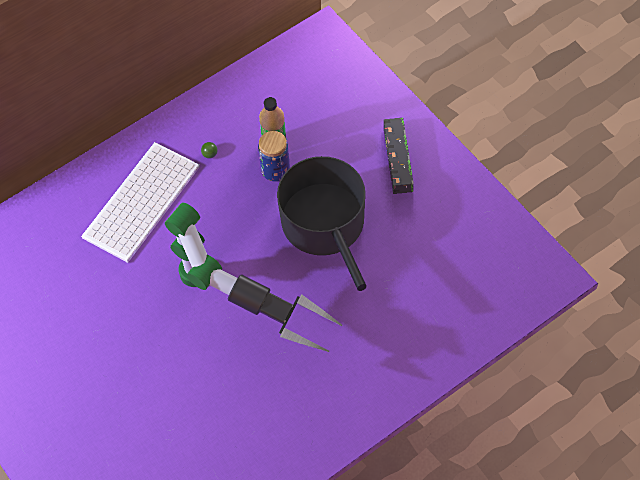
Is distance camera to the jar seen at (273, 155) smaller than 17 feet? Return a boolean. True
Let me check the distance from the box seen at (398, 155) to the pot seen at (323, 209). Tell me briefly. Around 0.7 feet, point to point.
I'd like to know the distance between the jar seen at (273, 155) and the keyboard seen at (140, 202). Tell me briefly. Somewhere around 1.1 feet.
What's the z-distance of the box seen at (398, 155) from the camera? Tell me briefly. Close to 10.1 feet.
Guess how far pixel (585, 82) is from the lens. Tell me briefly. Maybe 13.3 feet.
